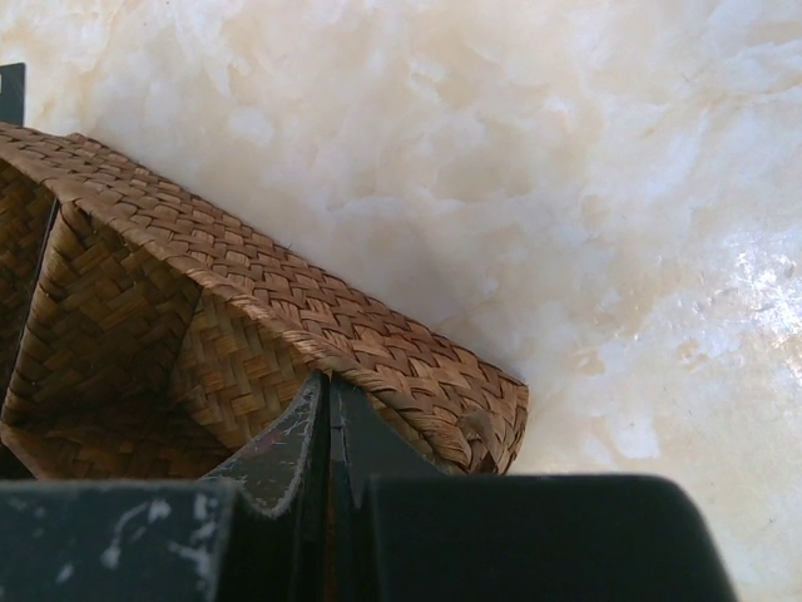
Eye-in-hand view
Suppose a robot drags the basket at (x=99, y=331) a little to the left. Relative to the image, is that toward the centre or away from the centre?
Away from the centre

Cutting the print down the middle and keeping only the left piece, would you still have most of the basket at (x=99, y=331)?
Yes

